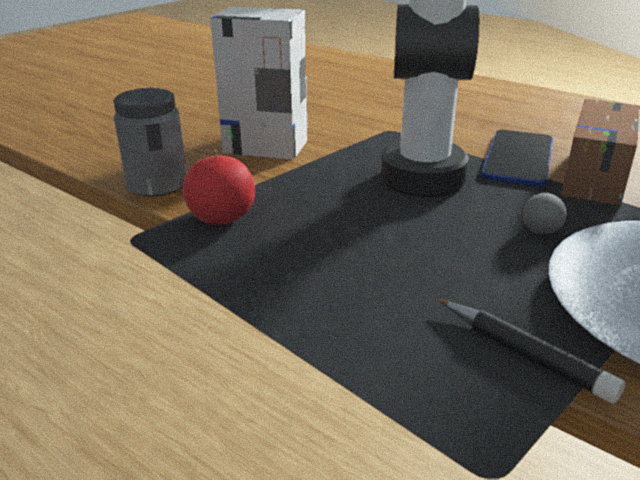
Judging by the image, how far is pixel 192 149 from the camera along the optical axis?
823 mm

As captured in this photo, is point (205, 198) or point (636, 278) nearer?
point (636, 278)

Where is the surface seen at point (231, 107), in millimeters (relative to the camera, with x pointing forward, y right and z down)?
(775, -110, -164)

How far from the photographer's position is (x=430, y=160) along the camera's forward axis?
69.4 centimetres

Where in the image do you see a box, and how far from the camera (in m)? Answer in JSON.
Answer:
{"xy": [602, 152], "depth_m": 0.658}

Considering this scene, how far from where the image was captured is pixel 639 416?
0.418 m

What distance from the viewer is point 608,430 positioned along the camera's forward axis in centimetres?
41.8

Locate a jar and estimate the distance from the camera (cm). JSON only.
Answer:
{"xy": [150, 141], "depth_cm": 66.4}

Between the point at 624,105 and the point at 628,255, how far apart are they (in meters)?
0.258

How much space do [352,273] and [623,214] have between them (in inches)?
12.23

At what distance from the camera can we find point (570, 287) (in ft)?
1.708

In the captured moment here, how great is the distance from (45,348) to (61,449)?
1.156 feet

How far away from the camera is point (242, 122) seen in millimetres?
781

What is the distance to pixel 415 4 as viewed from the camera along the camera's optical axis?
62.5 centimetres

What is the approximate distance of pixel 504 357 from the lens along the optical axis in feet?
1.537

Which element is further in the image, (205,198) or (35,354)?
(35,354)

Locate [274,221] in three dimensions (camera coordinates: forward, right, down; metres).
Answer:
(0.652, -0.048, -0.019)

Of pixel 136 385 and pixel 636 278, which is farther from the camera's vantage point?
pixel 136 385

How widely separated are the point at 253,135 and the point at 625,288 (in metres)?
0.461
